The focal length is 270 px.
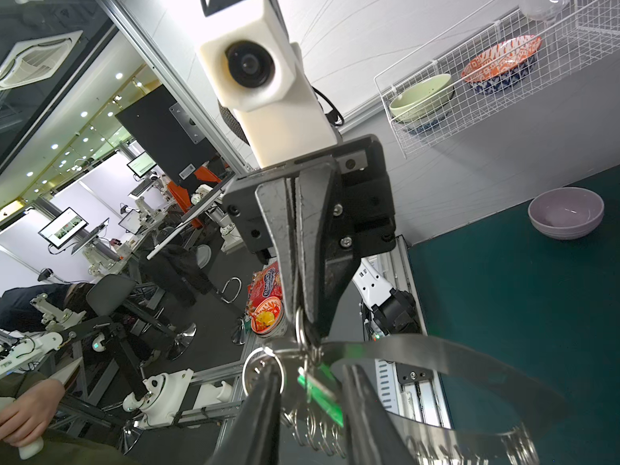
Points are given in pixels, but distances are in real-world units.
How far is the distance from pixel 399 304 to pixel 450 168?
39.9 cm

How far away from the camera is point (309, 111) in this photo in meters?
0.159

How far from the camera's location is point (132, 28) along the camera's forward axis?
22.93 inches

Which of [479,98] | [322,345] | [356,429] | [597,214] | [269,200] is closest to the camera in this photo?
[356,429]

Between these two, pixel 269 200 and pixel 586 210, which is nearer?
pixel 269 200

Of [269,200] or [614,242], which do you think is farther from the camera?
[614,242]

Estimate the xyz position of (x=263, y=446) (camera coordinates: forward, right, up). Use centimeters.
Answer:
(6.7, -1.1, -4.9)

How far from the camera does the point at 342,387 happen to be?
0.333 feet

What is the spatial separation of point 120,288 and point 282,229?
9.380 ft

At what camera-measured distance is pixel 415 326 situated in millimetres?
610

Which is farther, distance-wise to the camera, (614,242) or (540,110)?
(540,110)

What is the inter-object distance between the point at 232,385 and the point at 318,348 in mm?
865

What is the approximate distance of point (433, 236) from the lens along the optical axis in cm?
82.5

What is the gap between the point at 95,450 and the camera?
819 mm

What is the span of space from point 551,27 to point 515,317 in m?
0.479

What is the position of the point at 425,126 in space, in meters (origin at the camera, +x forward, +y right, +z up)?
(0.551, 0.238, 0.203)

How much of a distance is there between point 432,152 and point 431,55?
0.691ft

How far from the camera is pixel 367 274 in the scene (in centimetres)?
56.3

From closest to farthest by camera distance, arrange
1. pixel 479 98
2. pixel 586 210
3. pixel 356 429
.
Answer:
pixel 356 429
pixel 479 98
pixel 586 210

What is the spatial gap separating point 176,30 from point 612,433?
1024 millimetres

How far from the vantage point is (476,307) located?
0.598 m

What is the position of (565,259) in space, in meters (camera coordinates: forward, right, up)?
(0.567, 0.535, -0.054)

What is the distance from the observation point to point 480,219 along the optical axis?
2.480 ft
